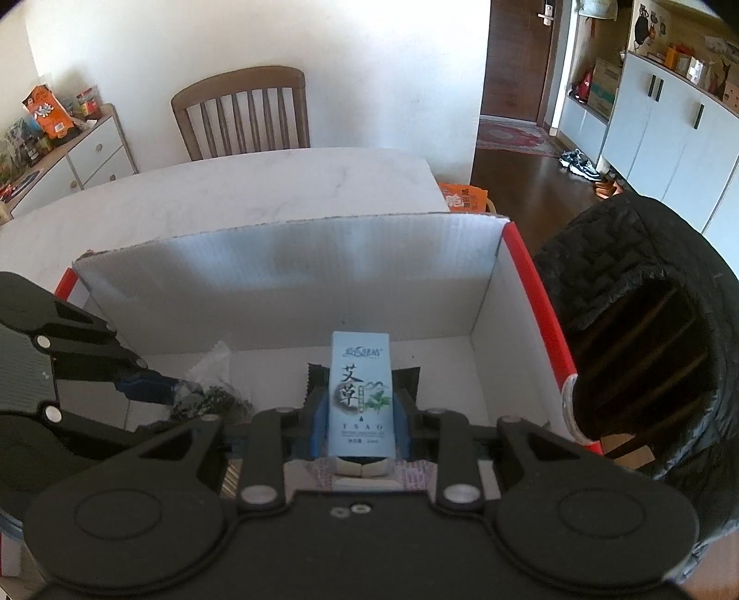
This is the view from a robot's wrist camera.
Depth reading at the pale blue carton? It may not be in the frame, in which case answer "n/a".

Around 14.4 centimeters.

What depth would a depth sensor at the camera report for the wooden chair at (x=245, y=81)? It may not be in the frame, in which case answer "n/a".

I'd estimate 83.5 centimeters.

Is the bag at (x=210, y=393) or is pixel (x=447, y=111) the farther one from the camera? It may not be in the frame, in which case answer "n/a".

Pixel (x=447, y=111) is farther.

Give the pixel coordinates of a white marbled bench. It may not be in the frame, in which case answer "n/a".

(x=276, y=184)

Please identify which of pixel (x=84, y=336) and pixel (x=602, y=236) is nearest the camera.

Pixel (x=84, y=336).

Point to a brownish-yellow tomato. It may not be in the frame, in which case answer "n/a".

n/a

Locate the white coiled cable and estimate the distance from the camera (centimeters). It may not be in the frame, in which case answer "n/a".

n/a

